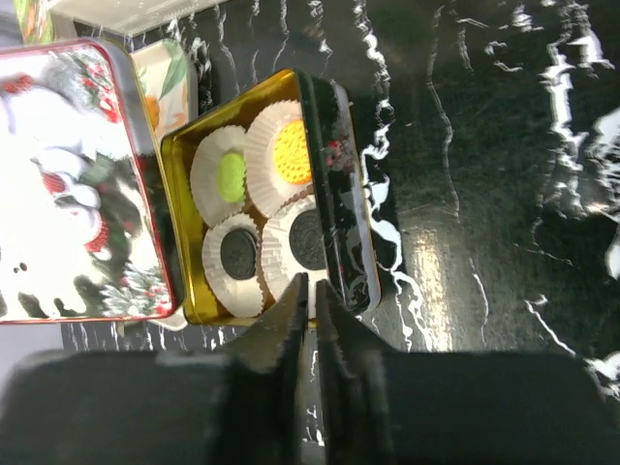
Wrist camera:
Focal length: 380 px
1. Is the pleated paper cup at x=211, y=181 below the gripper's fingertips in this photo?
no
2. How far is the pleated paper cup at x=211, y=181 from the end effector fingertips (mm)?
231 mm
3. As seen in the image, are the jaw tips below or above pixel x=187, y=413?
above
